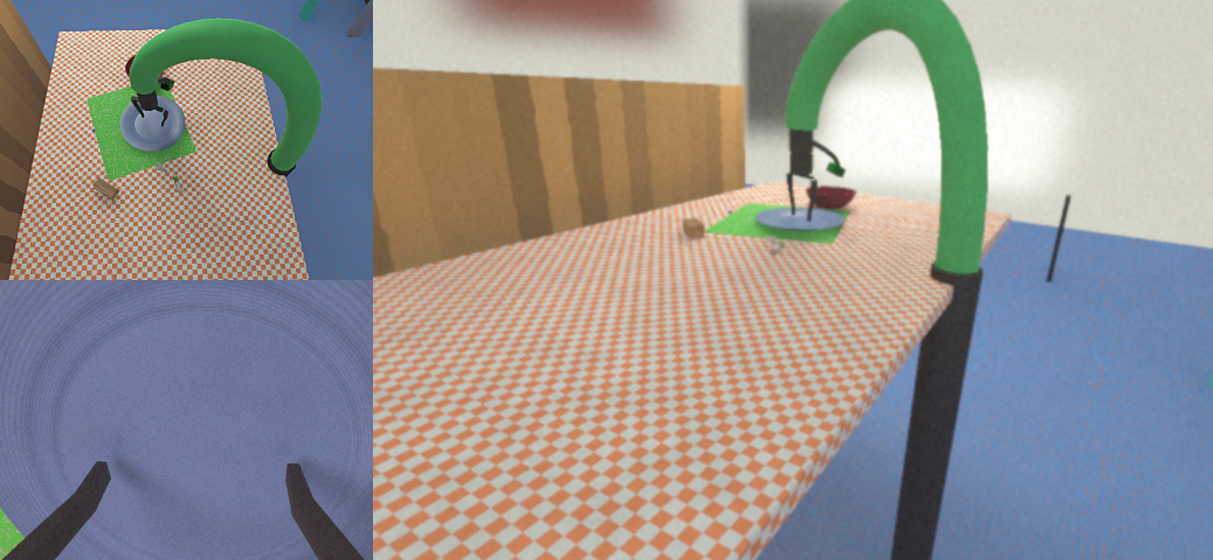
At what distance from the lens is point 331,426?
0.396ft

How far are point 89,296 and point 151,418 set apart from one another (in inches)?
2.07

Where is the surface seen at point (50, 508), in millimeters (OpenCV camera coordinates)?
(-70, 45, 153)

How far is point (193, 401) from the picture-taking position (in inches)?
4.85

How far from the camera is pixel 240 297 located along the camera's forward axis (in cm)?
10.0

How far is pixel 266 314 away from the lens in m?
0.10

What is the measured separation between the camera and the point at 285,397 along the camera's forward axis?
4.63 inches

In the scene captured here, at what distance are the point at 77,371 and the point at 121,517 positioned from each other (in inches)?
2.99

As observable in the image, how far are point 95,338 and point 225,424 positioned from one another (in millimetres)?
59

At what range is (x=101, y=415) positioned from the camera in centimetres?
13.1

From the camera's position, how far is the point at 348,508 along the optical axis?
0.14 metres

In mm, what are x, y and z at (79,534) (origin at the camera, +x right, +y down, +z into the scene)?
(-58, 60, 161)

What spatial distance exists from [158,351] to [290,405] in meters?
0.05

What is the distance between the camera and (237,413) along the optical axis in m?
0.12

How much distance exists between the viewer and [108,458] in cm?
14.0

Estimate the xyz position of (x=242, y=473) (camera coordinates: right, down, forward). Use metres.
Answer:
(0.023, 0.022, 0.136)
